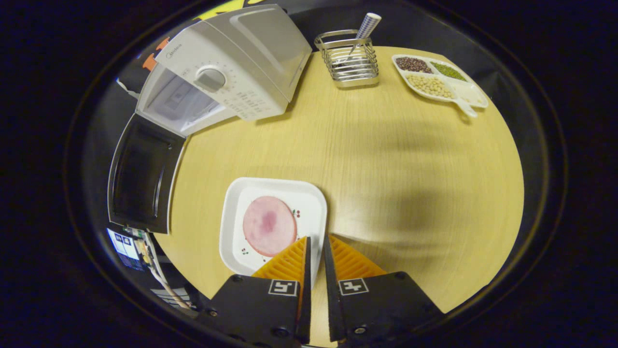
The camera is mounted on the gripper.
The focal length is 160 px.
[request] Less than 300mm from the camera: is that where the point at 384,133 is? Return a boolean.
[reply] True
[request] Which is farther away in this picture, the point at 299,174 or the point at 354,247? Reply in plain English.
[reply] The point at 299,174 is the more distant one.
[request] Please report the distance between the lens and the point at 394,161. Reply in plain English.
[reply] The camera is 146mm from the point at 394,161.
